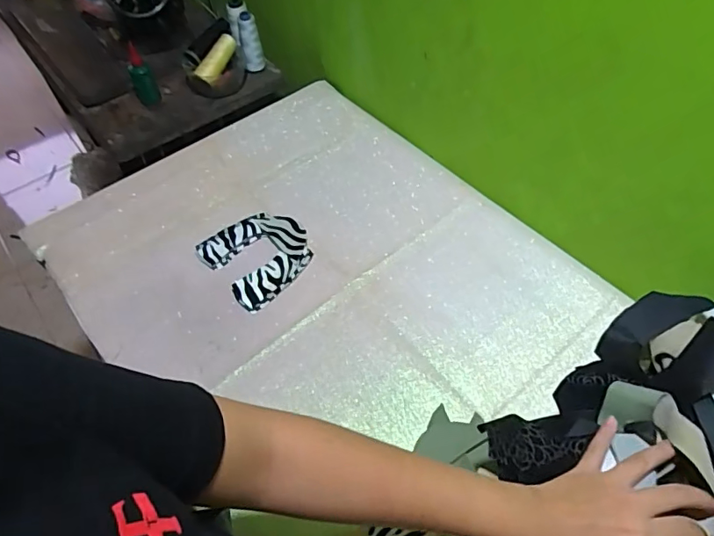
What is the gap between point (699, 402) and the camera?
41.7 centimetres

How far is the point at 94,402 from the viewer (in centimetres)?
23.8

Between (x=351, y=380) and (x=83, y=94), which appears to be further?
(x=83, y=94)

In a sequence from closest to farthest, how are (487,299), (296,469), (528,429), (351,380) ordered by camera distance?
(296,469), (528,429), (351,380), (487,299)

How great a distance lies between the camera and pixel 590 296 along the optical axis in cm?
68.5

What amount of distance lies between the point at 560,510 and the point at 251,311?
0.447 meters

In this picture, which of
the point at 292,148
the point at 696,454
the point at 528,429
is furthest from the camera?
the point at 292,148

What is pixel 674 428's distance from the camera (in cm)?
42.0

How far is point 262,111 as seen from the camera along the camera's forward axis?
941mm

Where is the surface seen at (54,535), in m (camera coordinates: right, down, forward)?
(-0.111, 0.099, 0.181)

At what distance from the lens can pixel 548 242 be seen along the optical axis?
74.3 cm

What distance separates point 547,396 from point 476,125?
0.412m

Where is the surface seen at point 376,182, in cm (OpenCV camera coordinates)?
(3.2, -14.5, 83.9)

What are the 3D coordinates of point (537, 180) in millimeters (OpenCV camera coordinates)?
(260, -127, 722)

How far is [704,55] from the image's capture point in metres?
0.481

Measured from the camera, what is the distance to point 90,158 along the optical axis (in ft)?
5.469

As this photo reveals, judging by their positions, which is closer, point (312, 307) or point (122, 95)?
point (312, 307)

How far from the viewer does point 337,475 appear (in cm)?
34.7

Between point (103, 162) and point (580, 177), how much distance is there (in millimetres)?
1557

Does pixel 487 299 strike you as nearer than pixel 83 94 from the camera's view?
Yes

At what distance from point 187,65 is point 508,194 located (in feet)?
2.121

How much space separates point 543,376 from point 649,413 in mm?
186

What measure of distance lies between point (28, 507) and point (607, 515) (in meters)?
0.370
